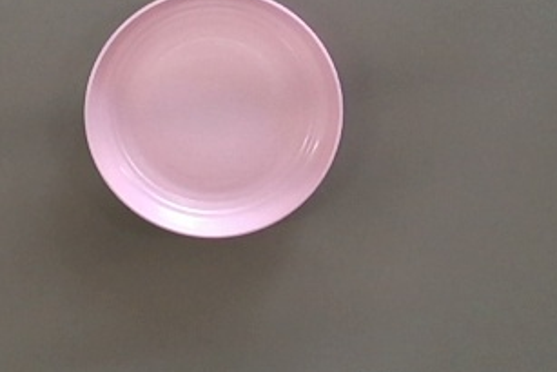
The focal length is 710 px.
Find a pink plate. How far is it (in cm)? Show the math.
Location: (214, 113)
Endpoints: (84, 113), (343, 113)
Size in pixels = 343 - 84 = 259 px
Real size ~ 19.8 cm
Distance from the camera = focal length * real size / size in pixels = 710 * 19.8 / 259 = 54.3 cm
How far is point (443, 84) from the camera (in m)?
0.554
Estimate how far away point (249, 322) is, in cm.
60.7
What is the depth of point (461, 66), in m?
0.550
